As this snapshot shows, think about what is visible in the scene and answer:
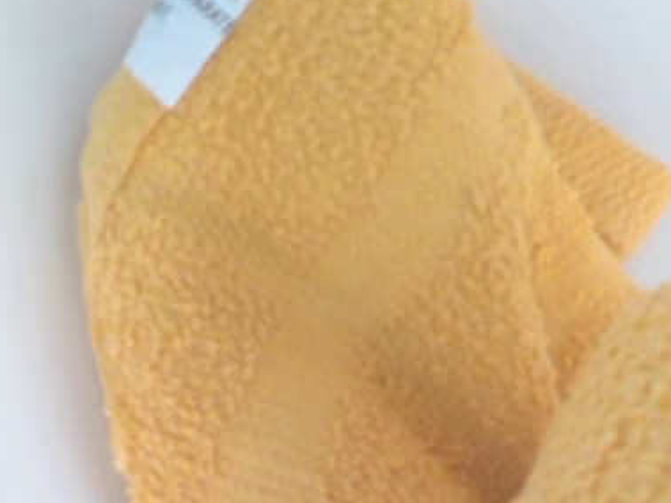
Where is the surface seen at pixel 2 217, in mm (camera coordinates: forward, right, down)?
(173, -54, -6)

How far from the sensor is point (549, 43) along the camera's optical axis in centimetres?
20.7

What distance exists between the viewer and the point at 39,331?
0.171 meters

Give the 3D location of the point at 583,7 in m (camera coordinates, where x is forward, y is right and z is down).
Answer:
(0.210, 0.049, -0.048)

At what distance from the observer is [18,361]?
0.169m

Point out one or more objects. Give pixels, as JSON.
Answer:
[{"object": "cloth", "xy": [339, 295]}]

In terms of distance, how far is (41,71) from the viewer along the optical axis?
7.07 inches

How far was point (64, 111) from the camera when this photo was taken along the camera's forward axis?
0.588 feet

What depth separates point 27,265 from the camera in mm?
173

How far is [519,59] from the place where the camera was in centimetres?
20.6

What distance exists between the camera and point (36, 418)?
0.550ft
